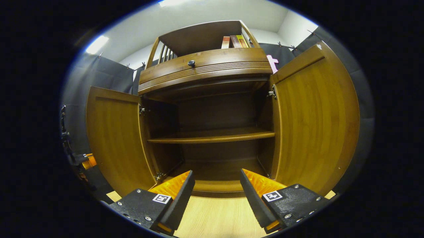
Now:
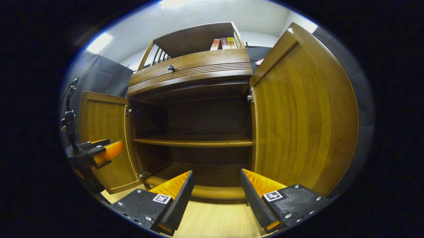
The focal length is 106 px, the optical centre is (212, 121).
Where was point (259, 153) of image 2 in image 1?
[284, 142]
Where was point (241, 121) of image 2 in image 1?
[253, 115]
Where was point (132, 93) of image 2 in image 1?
[145, 91]
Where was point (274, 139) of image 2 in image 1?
[301, 128]
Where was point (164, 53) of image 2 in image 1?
[169, 50]
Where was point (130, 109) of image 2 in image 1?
[142, 108]
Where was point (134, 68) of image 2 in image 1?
[134, 67]
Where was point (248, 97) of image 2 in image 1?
[269, 93]
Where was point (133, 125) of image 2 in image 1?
[146, 125]
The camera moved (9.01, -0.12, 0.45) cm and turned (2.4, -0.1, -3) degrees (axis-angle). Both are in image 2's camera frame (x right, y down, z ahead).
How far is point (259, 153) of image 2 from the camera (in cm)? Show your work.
Same point in image 1: (284, 142)
Lens distortion: too large to triangulate
Depth ≈ 26.1 cm
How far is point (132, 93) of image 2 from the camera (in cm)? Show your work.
Same point in image 1: (145, 91)
Lens distortion: too large to triangulate
Depth ≈ 38.1 cm
